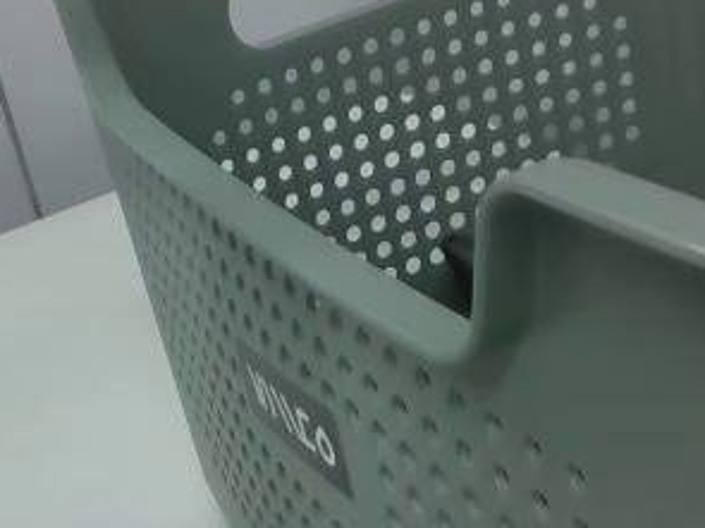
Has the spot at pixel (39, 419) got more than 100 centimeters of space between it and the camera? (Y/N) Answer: N
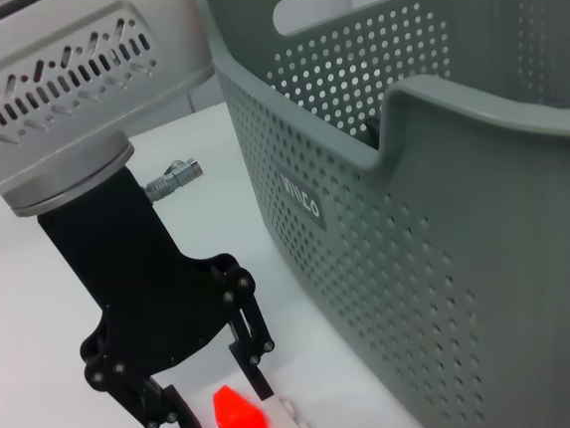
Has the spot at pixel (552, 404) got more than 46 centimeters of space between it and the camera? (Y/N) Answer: N
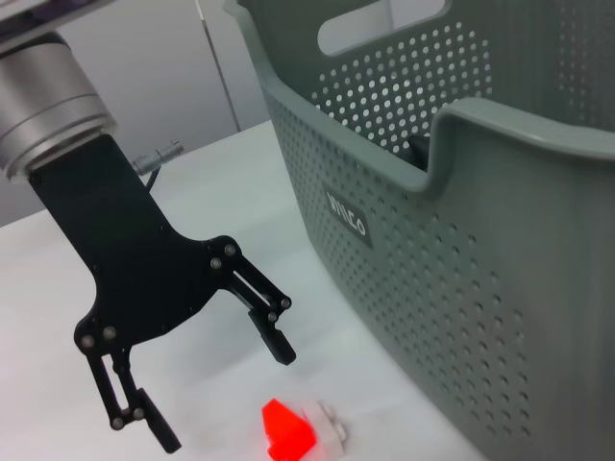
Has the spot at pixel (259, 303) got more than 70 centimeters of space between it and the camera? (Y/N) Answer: N
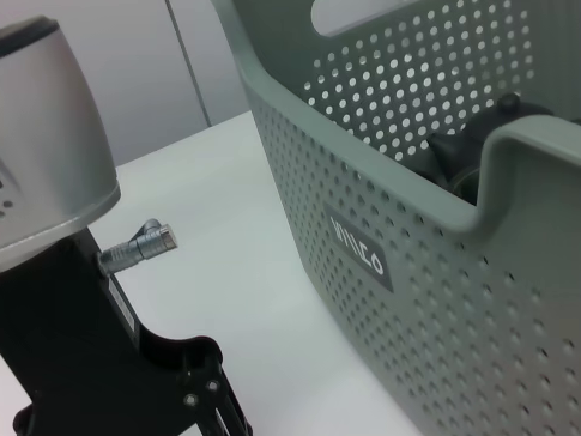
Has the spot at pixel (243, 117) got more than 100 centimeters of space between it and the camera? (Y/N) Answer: N
